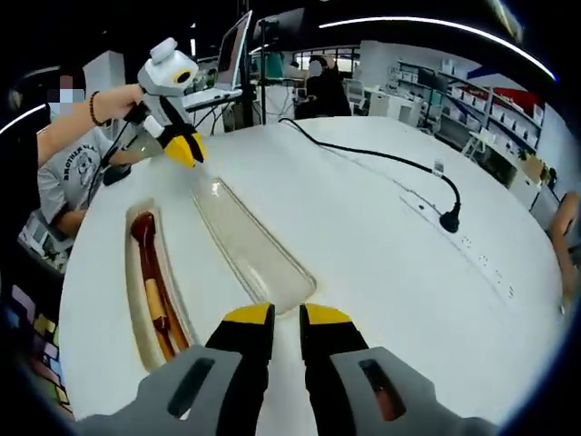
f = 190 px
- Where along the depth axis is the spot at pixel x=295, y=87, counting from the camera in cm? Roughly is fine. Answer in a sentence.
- The camera is separated from the spot at pixel x=295, y=87 by 170 centimeters.
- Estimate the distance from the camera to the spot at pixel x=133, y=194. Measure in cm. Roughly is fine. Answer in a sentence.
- Relative to the camera, the spot at pixel x=133, y=194 sits at a depth of 28 centimeters.
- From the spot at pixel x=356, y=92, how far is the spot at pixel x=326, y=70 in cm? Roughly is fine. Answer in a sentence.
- Taking depth into account, the spot at pixel x=356, y=92 and the spot at pixel x=326, y=70 are 133 centimeters apart.
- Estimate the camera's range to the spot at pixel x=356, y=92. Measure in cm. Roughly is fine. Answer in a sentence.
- Relative to the camera, the spot at pixel x=356, y=92 sits at a depth of 269 centimeters.
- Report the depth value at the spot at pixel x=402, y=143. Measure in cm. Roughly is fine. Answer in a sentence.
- The spot at pixel x=402, y=143 appears at a camera distance of 47 centimeters.
